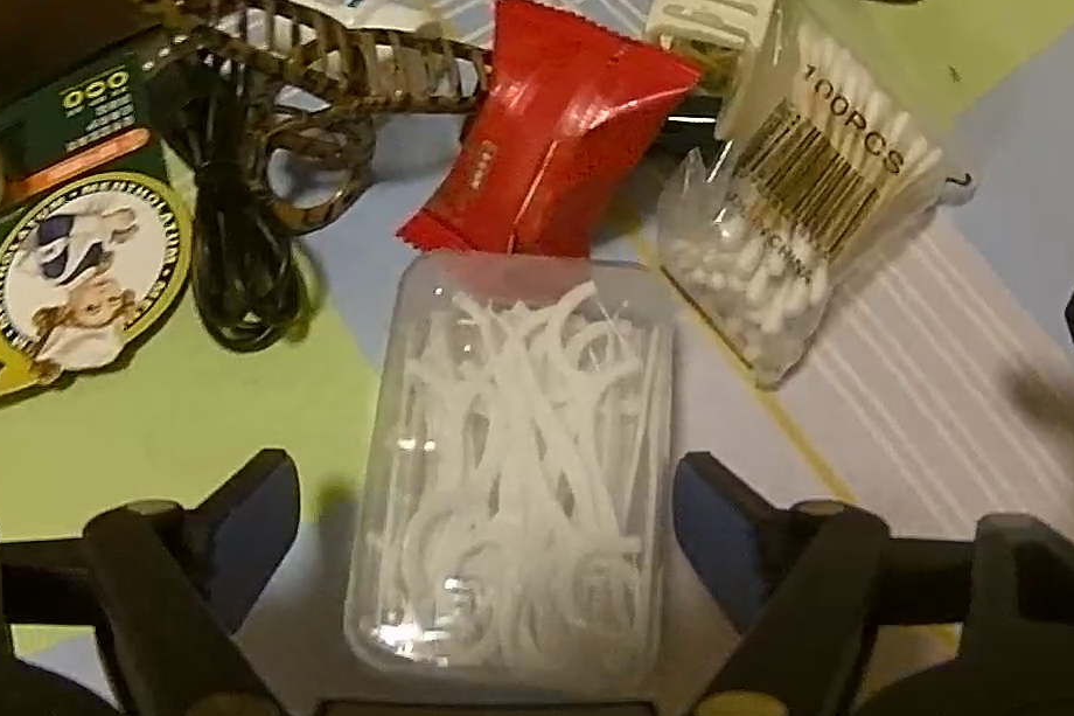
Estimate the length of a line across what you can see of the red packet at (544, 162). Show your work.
Actual span: about 5.4 cm
Edges: (507, 251), (602, 28)
Apparent span = sqrt((602 - 507)^2 + (251 - 28)^2) = 242 px
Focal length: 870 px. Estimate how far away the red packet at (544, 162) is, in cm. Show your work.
Depth = focal length * actual span / apparent span = 870 * 5.4 / 242 = 19.4 cm
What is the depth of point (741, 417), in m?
0.186
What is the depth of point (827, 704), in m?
0.061
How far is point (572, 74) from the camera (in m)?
0.184
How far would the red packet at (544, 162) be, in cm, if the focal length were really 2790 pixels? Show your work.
Depth = focal length * actual span / apparent span = 2790 * 5.4 / 242 = 62.3 cm
